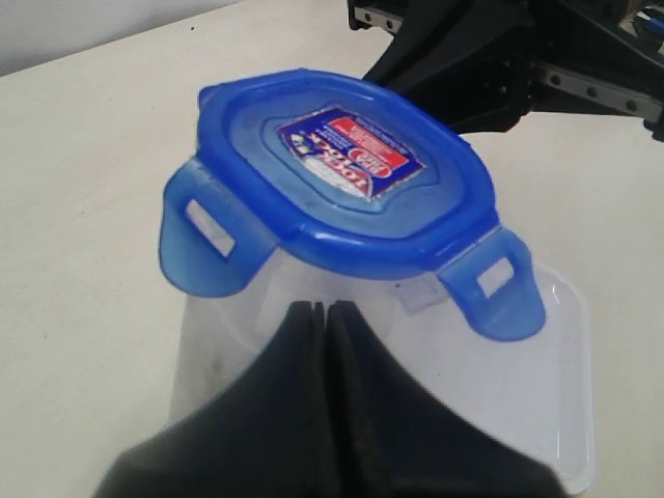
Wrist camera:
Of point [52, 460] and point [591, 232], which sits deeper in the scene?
Point [591, 232].
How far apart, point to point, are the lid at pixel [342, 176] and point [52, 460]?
About 19.8 cm.
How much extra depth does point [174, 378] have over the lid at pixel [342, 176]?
About 14.0 cm.
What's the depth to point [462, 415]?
About 30.4 cm.
